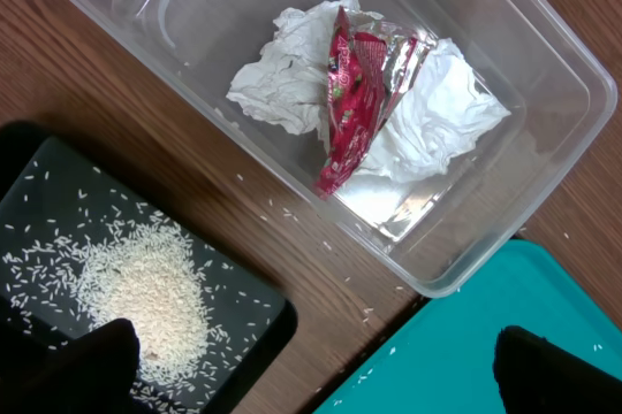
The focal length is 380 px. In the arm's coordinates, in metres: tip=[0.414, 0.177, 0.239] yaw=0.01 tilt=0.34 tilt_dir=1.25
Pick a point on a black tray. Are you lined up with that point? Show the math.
Black tray: pixel (29, 173)
Where the gripper would land: (285, 208)
Gap right in the image ≈ -0.212 m
Gap up in the image ≈ 0.031 m
Image right, in the arm's axes = (cos(yaw), sin(yaw)) = (cos(0.01), sin(0.01)) = (1.000, 0.010)
Image up, in the arm's axes = (-sin(yaw), cos(yaw)) = (-0.010, 1.000)
Move = gap right × image right + gap up × image up = -0.212 × (1.000, 0.010) + 0.031 × (-0.010, 1.000) = (-0.212, 0.029) m
New position = tip + move = (0.414, 0.177) + (-0.212, 0.029) = (0.202, 0.206) m
Length of the move = √((-0.212)² + 0.029²) = 0.214 m
Lined up (within 0.02 m)? 0.214 ≥ 0.02, so no
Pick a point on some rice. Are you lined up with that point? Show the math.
Rice: pixel (144, 293)
Where the gripper would land: (285, 208)
Gap right in the image ≈ -0.126 m
Gap up in the image ≈ -0.075 m
Image right, in the arm's axes = (cos(yaw), sin(yaw)) = (cos(0.01), sin(0.01)) = (1.000, 0.010)
Image up, in the arm's axes = (-sin(yaw), cos(yaw)) = (-0.010, 1.000)
Move = gap right × image right + gap up × image up = -0.126 × (1.000, 0.010) + (-0.075) × (-0.010, 1.000) = (-0.125, -0.076) m
New position = tip + move = (0.414, 0.177) + (-0.125, -0.076) = (0.289, 0.101) m
Length of the move = √((-0.125)² + (-0.076)²) = 0.146 m
Lined up (within 0.02 m)? 0.146 ≥ 0.02, so no
